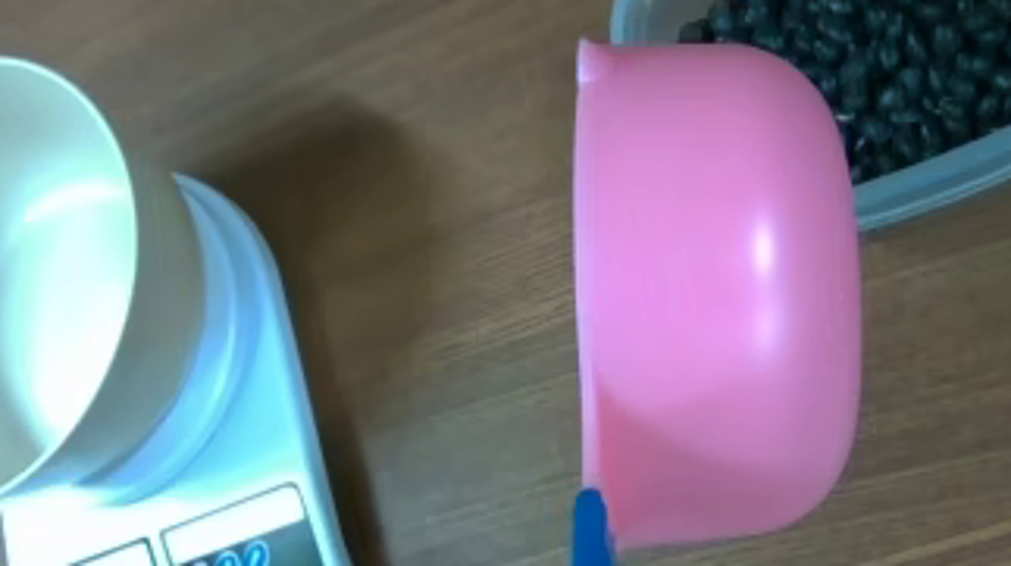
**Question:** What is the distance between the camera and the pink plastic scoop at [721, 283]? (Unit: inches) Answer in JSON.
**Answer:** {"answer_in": 4.4}

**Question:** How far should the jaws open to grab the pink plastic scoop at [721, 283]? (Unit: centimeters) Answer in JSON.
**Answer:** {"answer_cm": 3.3}

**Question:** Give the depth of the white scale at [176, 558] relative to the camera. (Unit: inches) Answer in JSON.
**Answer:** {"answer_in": 16.1}

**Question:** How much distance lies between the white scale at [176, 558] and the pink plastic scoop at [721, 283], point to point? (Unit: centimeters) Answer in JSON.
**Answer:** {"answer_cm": 36.4}

